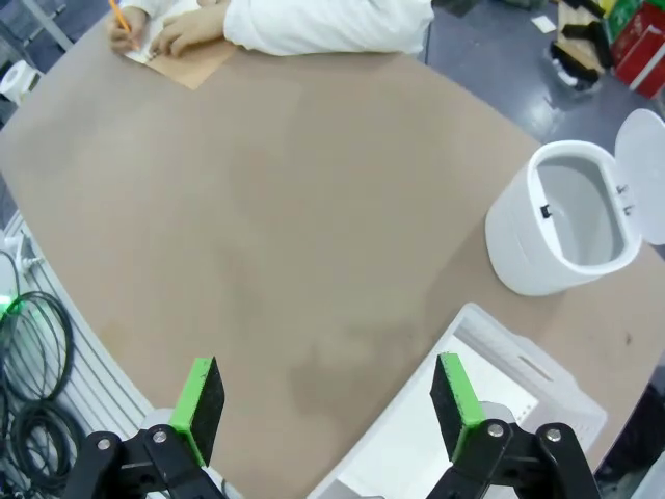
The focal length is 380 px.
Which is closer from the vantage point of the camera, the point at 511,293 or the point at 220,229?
the point at 511,293

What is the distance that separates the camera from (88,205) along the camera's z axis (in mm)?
484

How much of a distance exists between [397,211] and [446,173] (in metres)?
0.08

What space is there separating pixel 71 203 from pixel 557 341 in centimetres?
71.5

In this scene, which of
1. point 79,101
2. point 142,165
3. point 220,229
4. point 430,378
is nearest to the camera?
point 430,378

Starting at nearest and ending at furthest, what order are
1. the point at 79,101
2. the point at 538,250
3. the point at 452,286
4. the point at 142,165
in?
1. the point at 538,250
2. the point at 452,286
3. the point at 142,165
4. the point at 79,101

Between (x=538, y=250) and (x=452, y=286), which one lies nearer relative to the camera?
(x=538, y=250)

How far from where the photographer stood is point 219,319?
1.418 feet

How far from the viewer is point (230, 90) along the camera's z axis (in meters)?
0.51

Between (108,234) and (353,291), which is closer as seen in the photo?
(353,291)

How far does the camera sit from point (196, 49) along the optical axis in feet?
1.75

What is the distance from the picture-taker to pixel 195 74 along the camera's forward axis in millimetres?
520

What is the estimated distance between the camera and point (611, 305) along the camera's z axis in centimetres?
39.7

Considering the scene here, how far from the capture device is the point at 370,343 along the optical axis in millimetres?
414

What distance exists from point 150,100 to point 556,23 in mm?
2168

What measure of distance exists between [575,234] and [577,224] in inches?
0.51

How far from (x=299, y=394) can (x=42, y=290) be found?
0.61 metres

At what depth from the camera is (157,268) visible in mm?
452

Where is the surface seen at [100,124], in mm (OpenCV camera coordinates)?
(-388, -228, 519)

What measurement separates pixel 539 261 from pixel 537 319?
125mm

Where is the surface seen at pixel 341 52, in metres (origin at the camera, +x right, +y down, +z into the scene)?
(0.013, -0.312, 0.508)

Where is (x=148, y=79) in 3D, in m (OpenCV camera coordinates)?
(-0.309, -0.304, 0.530)

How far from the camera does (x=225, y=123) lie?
0.49 metres
